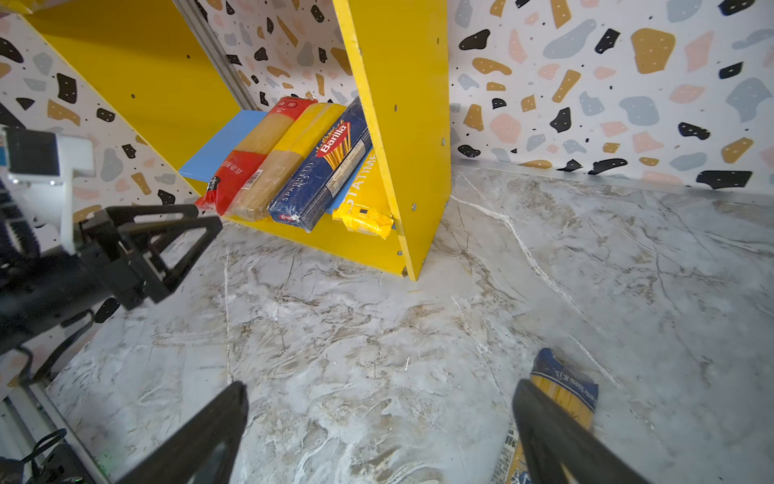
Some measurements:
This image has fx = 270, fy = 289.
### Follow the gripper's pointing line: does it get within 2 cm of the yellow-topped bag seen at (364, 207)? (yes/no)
no

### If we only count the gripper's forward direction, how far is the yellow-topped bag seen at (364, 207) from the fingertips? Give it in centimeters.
25.1 cm

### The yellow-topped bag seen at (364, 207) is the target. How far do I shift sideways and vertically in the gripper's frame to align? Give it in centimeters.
left: 1.7 cm and down: 3.0 cm

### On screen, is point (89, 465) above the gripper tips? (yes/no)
no

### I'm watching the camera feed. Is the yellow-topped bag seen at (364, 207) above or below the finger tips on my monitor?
above

